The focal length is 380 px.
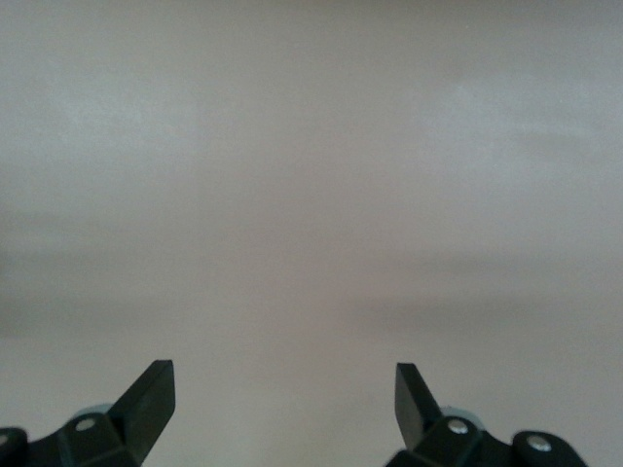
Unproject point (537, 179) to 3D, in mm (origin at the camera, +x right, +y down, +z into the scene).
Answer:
(326, -81, 545)

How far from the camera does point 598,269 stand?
569 millimetres

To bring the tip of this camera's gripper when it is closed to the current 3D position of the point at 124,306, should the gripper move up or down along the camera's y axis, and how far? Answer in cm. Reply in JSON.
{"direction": "down", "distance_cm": 4.6}

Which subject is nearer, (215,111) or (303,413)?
(215,111)

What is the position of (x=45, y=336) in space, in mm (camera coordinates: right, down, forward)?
(-396, 149, 550)

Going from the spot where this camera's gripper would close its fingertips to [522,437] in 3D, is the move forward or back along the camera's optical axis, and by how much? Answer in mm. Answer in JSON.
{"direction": "back", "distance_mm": 64}

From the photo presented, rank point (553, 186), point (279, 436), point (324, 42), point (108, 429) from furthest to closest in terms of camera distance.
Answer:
1. point (279, 436)
2. point (553, 186)
3. point (324, 42)
4. point (108, 429)

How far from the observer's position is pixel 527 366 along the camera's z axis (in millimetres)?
588

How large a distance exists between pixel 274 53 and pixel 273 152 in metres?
0.132

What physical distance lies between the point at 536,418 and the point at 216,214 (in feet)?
1.965

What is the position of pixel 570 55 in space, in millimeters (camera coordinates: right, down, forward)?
(359, -250, 521)

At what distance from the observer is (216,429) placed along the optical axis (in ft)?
1.915

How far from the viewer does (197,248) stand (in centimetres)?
54.0

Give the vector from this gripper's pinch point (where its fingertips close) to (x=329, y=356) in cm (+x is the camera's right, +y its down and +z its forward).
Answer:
(3.4, 12.5, 40.9)

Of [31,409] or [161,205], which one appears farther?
[31,409]

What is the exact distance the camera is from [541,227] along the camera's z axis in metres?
0.556

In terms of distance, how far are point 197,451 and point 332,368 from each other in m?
0.253

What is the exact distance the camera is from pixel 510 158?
21.21 inches

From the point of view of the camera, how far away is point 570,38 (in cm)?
51.8

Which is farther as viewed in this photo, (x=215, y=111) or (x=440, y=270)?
(x=440, y=270)

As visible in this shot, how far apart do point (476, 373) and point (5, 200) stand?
2.416 ft

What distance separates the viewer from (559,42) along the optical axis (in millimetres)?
518

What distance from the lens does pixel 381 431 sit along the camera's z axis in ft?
1.953

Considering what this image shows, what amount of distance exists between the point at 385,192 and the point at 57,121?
461 millimetres

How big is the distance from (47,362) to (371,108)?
0.602 metres

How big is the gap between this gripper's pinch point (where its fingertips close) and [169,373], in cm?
4.9

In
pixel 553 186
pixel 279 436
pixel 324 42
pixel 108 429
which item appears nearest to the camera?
pixel 108 429
